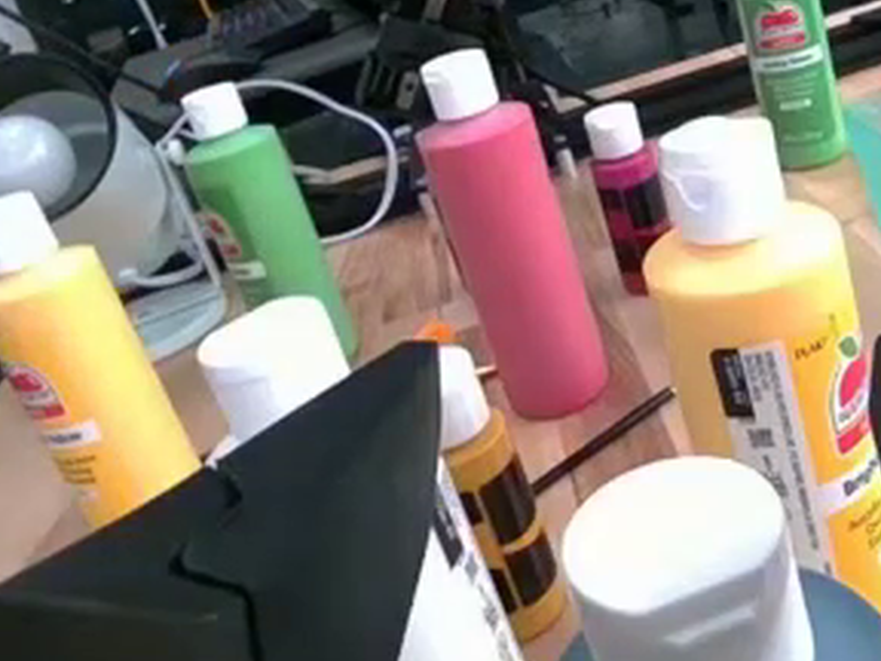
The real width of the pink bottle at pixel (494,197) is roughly 4.7cm.
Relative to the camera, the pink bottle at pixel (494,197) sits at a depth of 40.4cm.
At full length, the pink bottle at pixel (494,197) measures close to 16.6cm.
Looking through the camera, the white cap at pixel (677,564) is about 12.5cm away.
